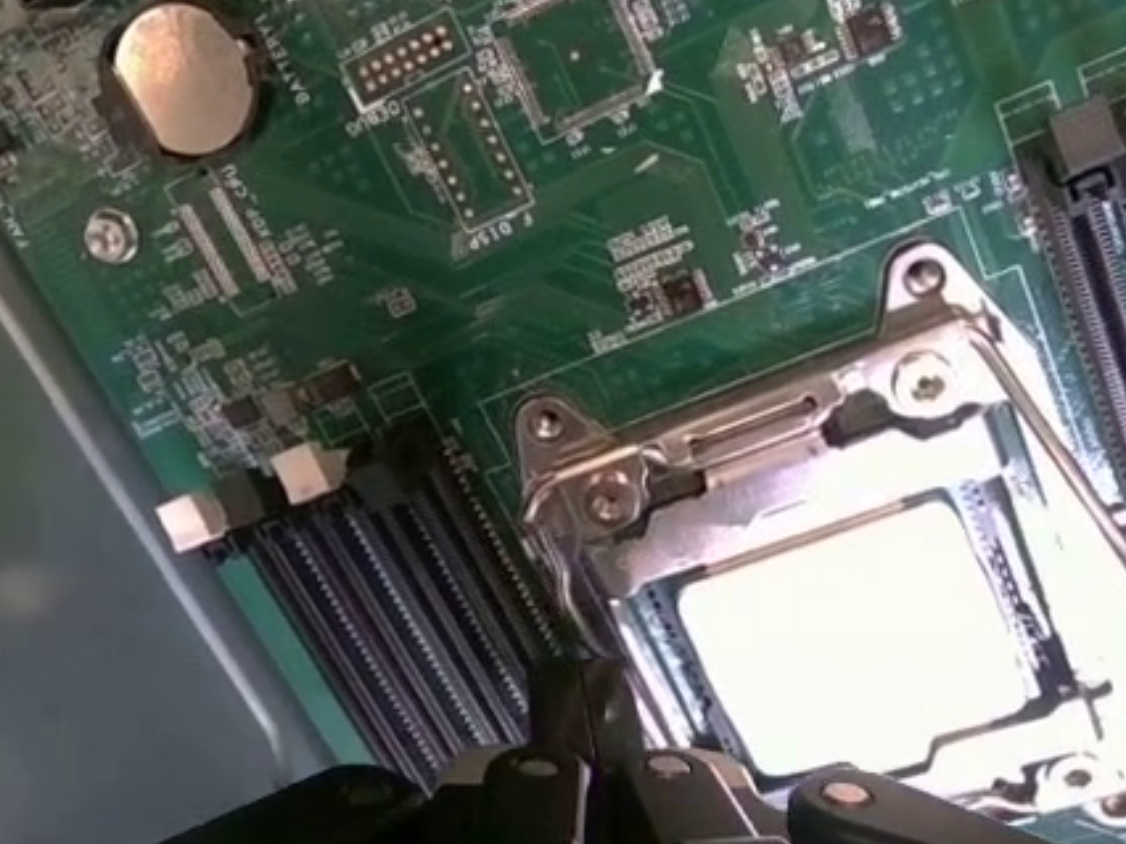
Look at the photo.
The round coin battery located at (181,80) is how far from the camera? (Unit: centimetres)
13.9 cm.
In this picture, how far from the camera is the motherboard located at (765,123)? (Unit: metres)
0.135 m.
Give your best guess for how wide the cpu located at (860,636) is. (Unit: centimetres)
4.3 cm.
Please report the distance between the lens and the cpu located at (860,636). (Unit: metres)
0.151 m.
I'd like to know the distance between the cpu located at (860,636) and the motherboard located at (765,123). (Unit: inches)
2.9 in.
